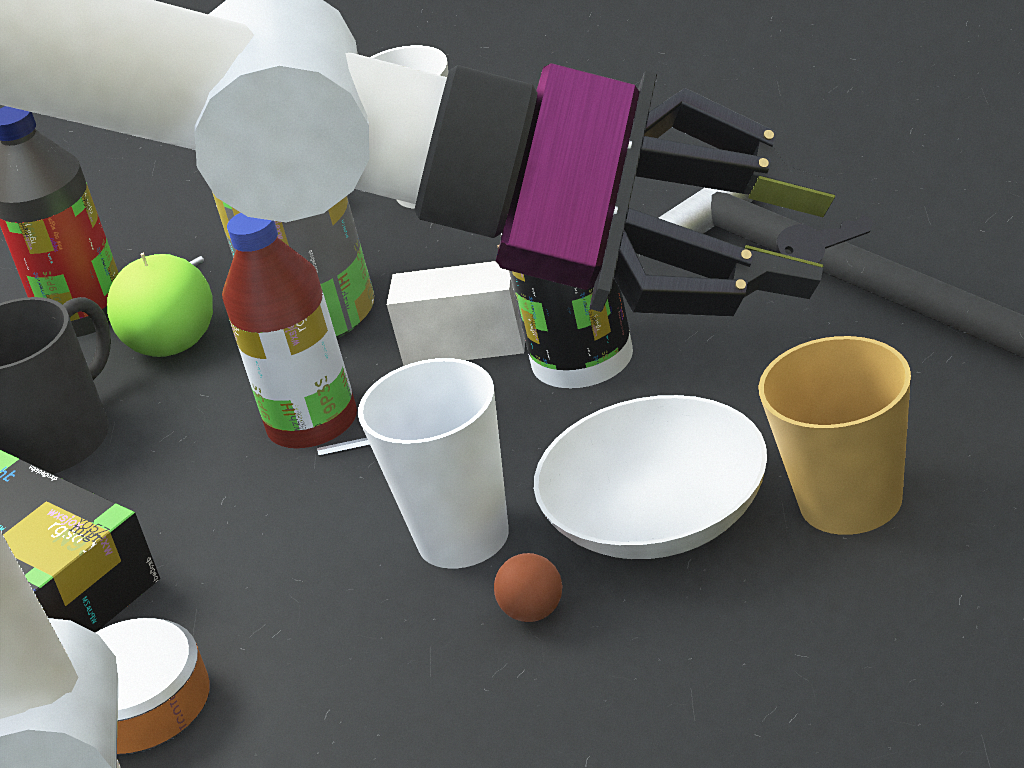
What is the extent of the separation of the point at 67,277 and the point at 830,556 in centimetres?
63.0

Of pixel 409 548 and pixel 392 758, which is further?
pixel 409 548

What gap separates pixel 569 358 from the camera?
1482 millimetres

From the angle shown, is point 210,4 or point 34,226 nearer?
point 34,226

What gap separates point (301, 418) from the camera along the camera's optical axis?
148.7 cm

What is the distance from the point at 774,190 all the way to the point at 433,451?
0.356m

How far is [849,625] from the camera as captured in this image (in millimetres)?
1265

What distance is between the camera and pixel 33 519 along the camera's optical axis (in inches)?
55.11

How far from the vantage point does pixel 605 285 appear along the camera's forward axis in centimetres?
97.6

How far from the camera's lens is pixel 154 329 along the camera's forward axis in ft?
5.195

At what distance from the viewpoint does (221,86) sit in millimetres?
951

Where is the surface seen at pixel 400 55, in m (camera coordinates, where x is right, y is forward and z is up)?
(-0.085, 1.711, 0.249)

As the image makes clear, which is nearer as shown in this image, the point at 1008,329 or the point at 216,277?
the point at 1008,329

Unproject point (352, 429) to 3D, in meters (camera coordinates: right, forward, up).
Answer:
(-0.107, 1.508, -0.030)

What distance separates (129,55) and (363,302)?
671 millimetres

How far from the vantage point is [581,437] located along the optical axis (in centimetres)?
140.3

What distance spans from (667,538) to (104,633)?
0.337m
